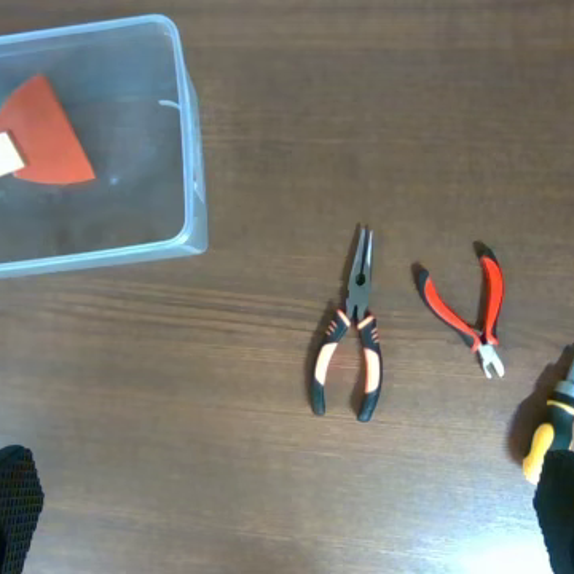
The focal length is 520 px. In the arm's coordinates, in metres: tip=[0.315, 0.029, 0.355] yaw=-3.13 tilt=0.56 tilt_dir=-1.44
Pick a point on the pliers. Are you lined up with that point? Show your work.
Pliers: at (353, 313)
Going straight down, the gripper lands at: (319, 379)
Gap right in the image ≈ 0.029 m
Gap up in the image ≈ 0.058 m
Image right, in the arm's axes = (cos(yaw), sin(yaw)) = (cos(-3.13), sin(-3.13)) = (-1.000, -0.012)
Image up, in the arm's axes = (-sin(yaw), cos(yaw)) = (0.012, -1.000)
Move = gap right · image right + gap up · image up = 0.029 · (-1.000, -0.012) + 0.058 · (0.012, -1.000) = (-0.028, -0.058) m
Target = tip + move = (0.315, 0.029) + (-0.028, -0.058) = (0.287, -0.029) m
Length of the move = √((-0.028)² + (-0.058)²) = 0.064 m
Lined up (within 0.02 m)? 0.064 ≥ 0.02, so no
